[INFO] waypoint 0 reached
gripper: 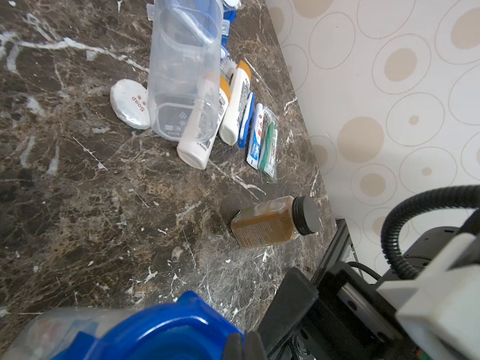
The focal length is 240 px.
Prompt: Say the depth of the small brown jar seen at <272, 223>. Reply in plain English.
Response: Its depth is about 0.284 m.

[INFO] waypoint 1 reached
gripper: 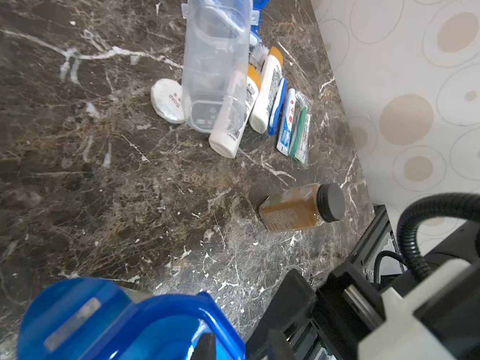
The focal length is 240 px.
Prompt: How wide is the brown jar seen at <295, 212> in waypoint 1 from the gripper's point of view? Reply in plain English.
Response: Around 0.051 m across.

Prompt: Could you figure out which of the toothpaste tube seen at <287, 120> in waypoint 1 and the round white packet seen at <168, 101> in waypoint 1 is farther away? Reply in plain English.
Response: The toothpaste tube.

